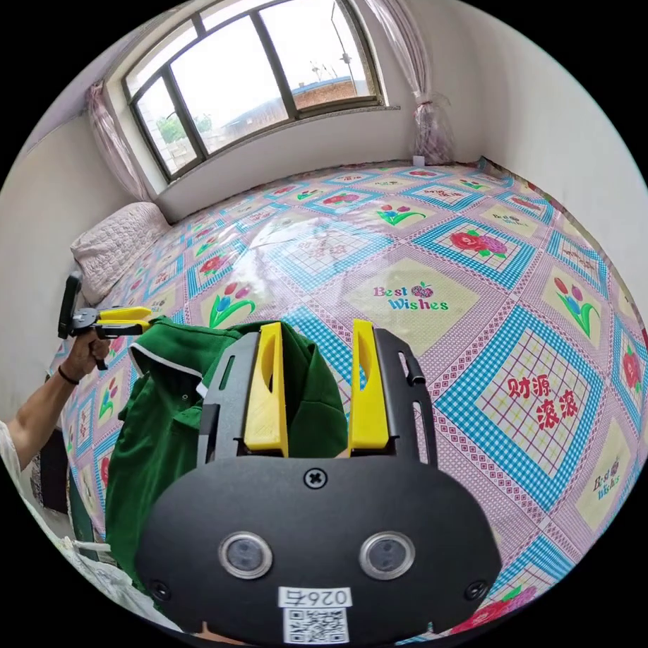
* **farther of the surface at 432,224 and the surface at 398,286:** the surface at 432,224
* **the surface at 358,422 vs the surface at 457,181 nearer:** the surface at 358,422
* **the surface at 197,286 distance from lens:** 64 centimetres
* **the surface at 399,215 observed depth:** 61 centimetres
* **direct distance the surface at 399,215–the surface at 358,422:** 73 centimetres
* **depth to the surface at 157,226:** 171 centimetres
